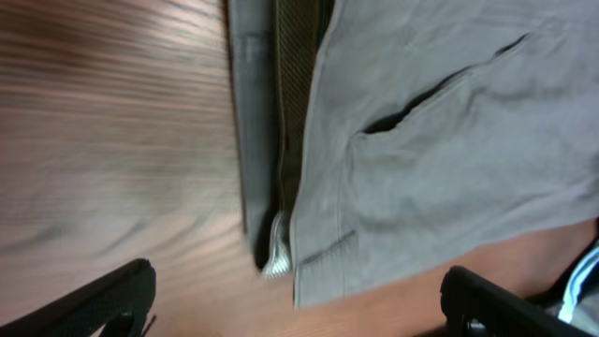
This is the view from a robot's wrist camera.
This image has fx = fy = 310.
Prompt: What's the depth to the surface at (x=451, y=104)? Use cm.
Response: About 21.0 centimetres.

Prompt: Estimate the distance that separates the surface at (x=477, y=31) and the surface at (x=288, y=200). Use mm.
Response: Roughly 163 millimetres.

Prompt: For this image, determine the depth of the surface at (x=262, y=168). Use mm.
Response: The depth is 177 millimetres.

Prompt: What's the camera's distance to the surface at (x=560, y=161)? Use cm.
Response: The camera is 31.8 centimetres from the surface at (x=560, y=161).

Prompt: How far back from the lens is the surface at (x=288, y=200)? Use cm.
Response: It's 18.6 centimetres away.

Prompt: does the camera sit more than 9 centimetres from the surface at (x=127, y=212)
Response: Yes

